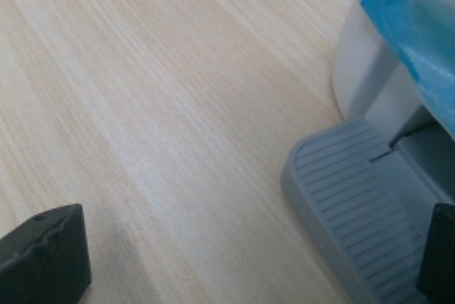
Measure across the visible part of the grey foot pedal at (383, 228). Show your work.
Real size ~ 3.8 cm
Edges: (329, 264), (434, 195)
Size in pixels = sqrt((434 - 329)**2 + (264 - 195)**2) = 126 px
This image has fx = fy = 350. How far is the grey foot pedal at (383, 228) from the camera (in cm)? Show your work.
Depth = focal length * real size / size in pixels = 350 * 3.8 / 126 = 10.6 cm
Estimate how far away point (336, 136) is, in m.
0.11
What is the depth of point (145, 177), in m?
0.12
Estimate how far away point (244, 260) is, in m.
0.11
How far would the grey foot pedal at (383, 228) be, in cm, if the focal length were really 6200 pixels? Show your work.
Depth = focal length * real size / size in pixels = 6200 * 3.8 / 126 = 187.0 cm
